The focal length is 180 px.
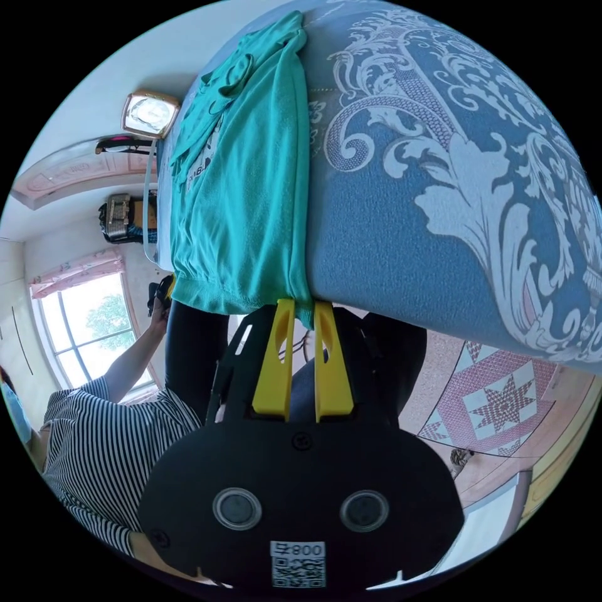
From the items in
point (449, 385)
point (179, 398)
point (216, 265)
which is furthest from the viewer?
point (449, 385)

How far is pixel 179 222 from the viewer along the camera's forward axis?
0.504m

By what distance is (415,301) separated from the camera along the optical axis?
128 millimetres

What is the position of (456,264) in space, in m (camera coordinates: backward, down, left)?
(-0.094, -0.029, -0.107)

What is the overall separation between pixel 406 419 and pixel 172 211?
178.8 centimetres

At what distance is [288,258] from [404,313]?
5.06 inches

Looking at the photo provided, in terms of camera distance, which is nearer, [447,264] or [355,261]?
[447,264]

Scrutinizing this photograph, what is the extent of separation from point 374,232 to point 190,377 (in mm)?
608

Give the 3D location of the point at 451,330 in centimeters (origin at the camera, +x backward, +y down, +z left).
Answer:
(-11.6, 2.1, -12.5)

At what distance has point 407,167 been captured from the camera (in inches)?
3.80

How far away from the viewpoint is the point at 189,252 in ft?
1.473

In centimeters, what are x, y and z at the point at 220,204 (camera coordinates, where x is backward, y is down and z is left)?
(-26.9, -18.5, 15.2)

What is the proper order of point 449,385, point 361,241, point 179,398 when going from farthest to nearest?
1. point 449,385
2. point 179,398
3. point 361,241

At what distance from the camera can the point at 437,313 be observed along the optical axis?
0.390ft

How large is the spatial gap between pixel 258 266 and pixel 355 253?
0.402ft

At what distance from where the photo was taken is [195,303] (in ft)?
1.427

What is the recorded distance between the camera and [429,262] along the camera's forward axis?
4.25 inches

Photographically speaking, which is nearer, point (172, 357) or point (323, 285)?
point (323, 285)

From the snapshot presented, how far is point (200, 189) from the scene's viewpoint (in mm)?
291

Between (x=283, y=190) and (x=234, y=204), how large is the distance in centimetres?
11.5

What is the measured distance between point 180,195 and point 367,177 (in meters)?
0.720

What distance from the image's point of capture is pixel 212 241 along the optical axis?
0.295 metres
